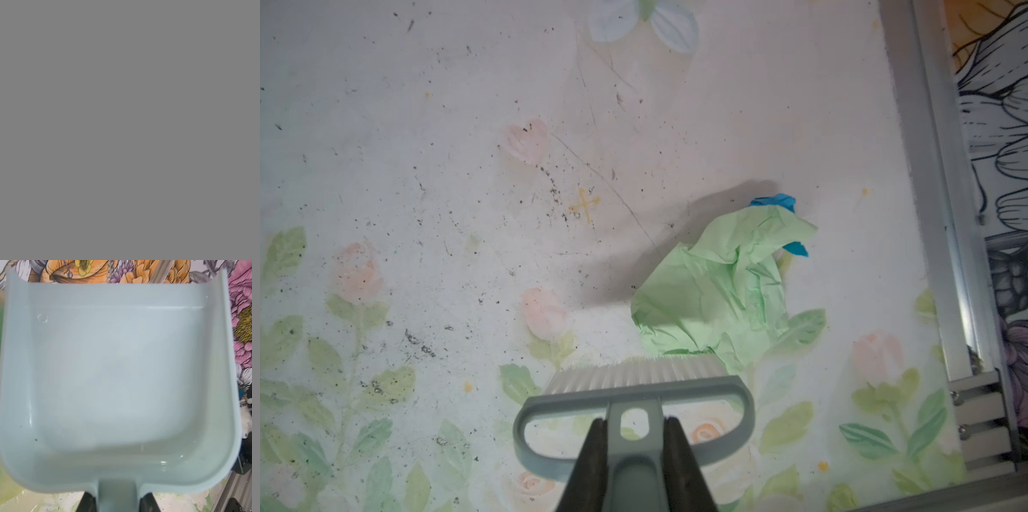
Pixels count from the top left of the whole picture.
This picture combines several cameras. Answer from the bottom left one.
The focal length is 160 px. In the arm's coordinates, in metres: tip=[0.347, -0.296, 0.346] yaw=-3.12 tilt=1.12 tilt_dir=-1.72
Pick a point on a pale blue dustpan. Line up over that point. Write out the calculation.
Pale blue dustpan: at (117, 380)
Where the gripper would land: (117, 483)
Gap right in the image ≈ -0.008 m
Gap up in the image ≈ 0.054 m
Image right, in the arm's axes = (cos(yaw), sin(yaw)) = (cos(-3.12), sin(-3.12)) = (-1.000, -0.022)
Image up, in the arm's axes = (-sin(yaw), cos(yaw)) = (0.022, -1.000)
Move = gap right · image right + gap up · image up = -0.008 · (-1.000, -0.022) + 0.054 · (0.022, -1.000) = (0.009, -0.054) m
Goal = tip + move = (0.347, -0.296) + (0.009, -0.054) = (0.356, -0.350) m
Length of the move = √(0.009² + (-0.054)²) = 0.055 m
Lined up to begin with (within 0.02 m)? 0.055 ≥ 0.02, so no
